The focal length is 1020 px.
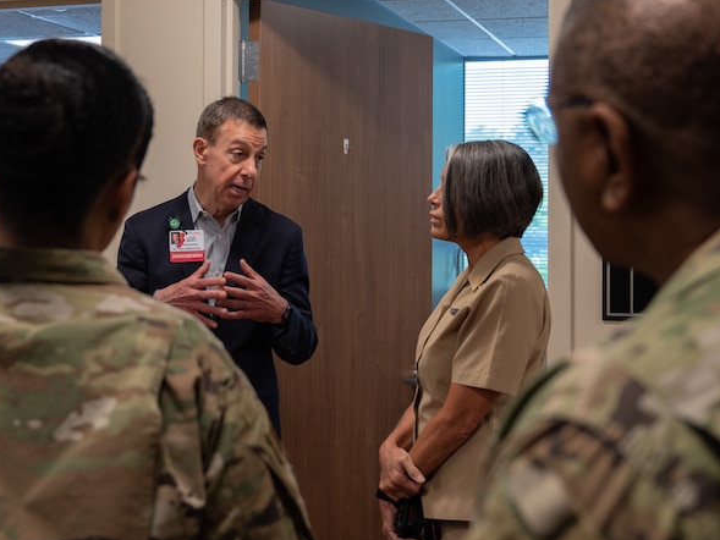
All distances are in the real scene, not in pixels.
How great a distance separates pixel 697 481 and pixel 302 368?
2947 mm

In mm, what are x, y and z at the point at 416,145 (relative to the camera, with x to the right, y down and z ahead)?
(217, -480, 3934)

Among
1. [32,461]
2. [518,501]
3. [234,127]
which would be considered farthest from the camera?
[234,127]

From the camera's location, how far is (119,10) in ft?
10.6

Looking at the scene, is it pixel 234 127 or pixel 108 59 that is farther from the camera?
pixel 234 127

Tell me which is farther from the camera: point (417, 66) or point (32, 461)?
point (417, 66)

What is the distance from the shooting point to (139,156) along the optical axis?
115 centimetres

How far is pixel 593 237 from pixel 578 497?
27 centimetres

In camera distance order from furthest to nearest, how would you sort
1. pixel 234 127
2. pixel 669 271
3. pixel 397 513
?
pixel 234 127 → pixel 397 513 → pixel 669 271

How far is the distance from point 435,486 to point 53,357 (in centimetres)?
137

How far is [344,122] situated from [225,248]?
0.99 m

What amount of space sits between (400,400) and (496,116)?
3467 millimetres

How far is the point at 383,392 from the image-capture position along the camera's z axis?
368 cm

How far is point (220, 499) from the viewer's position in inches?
41.8

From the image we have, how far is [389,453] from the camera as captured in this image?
7.66 feet

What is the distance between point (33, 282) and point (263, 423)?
28cm

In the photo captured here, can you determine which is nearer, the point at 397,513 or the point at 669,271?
the point at 669,271

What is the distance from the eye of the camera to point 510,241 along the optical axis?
7.60 ft

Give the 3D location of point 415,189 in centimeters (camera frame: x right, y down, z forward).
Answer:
(21, -30, 387)

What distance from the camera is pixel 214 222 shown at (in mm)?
2786

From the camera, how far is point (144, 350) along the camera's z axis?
1.03 metres

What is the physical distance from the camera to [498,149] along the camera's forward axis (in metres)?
2.32

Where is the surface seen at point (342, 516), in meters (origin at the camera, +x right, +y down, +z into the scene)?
(-0.06, 0.85, 3.51)
